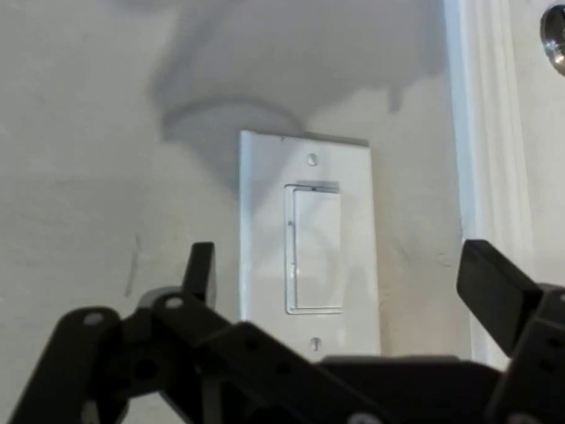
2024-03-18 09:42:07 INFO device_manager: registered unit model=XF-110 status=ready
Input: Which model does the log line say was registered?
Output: XF-110
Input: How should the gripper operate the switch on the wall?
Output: Press gently on one end of the paddle with a closed fingertip, without prying at the cover.
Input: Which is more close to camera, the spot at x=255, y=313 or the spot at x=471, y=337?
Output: the spot at x=255, y=313
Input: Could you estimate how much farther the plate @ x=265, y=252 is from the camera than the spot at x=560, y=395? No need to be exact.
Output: 15 cm
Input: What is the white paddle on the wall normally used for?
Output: It is normally used to turn a light on or off.
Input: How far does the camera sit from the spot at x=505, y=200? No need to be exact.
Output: 29 cm
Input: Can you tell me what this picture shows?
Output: A black robotic gripper is held in front of a white light switch on a pale wall, next to white trim and part of a shiny metal fitting.
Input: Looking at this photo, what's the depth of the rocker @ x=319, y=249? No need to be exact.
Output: 23 cm
